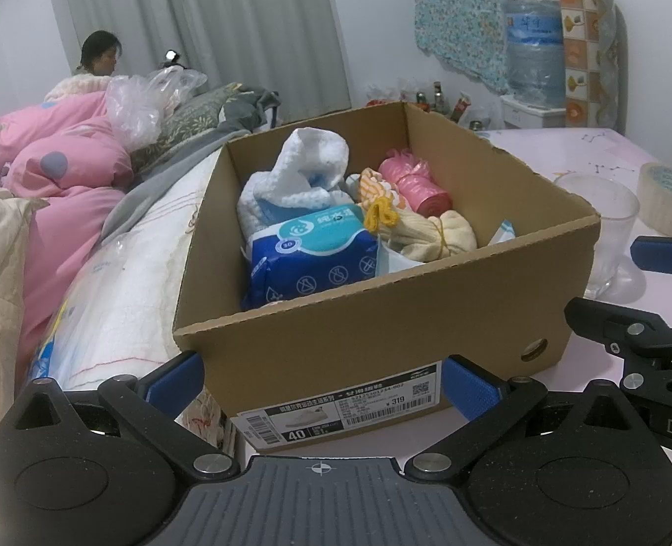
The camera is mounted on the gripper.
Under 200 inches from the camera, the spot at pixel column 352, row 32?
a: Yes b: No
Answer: a
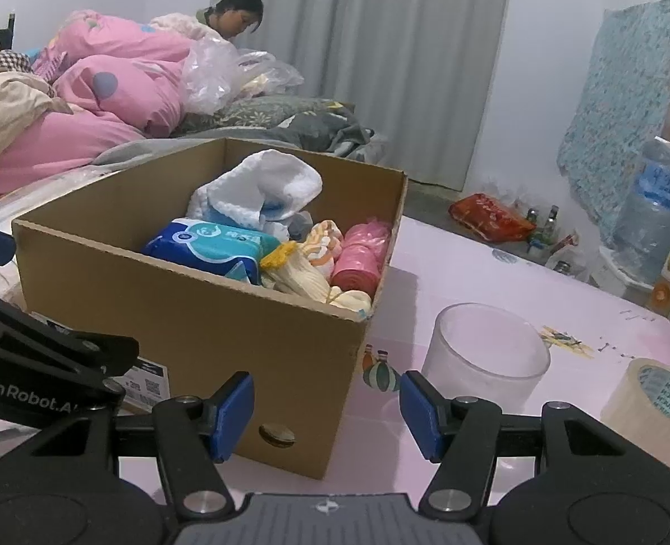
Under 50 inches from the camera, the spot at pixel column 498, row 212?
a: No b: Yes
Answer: a
